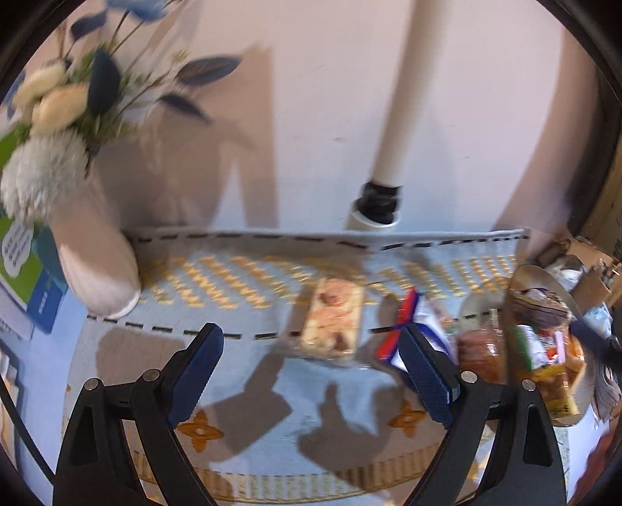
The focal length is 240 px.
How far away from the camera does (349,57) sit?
0.534 ft

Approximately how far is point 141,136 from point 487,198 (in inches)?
18.58

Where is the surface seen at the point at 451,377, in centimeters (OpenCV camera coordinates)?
(4.9, 4.1, 6.4)

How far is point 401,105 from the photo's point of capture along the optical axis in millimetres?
132

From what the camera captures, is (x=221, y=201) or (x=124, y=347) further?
(x=221, y=201)

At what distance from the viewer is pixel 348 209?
0.293m

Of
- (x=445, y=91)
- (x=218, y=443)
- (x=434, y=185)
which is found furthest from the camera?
(x=434, y=185)

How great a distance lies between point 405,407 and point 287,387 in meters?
0.121

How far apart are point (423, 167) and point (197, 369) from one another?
29.5 centimetres

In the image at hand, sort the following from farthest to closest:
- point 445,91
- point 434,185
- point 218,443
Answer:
point 434,185, point 445,91, point 218,443

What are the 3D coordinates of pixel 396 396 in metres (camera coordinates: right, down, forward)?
(0.088, 0.137, 0.201)

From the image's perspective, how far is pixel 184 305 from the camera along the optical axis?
246mm

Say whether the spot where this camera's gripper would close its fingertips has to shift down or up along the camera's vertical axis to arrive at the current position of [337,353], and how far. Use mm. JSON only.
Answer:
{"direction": "down", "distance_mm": 44}

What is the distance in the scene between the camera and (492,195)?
0.916 feet

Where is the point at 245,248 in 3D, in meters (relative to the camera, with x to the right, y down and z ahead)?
(-0.065, -0.012, 0.243)

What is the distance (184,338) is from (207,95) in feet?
0.821

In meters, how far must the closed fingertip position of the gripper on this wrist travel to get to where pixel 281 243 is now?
0.115

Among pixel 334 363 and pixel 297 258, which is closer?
pixel 334 363

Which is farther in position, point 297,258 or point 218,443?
point 297,258

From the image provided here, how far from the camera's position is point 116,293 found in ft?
0.622

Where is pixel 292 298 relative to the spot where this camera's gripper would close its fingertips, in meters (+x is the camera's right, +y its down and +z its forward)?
(-0.017, 0.006, 0.119)

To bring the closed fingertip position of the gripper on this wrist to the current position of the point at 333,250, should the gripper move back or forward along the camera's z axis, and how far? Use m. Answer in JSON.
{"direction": "forward", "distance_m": 0.097}

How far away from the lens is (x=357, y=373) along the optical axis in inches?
8.47

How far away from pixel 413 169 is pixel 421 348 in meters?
0.235

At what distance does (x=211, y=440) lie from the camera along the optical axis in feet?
0.506

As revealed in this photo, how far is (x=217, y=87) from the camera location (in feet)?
0.573

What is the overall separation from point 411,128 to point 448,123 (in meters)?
0.125
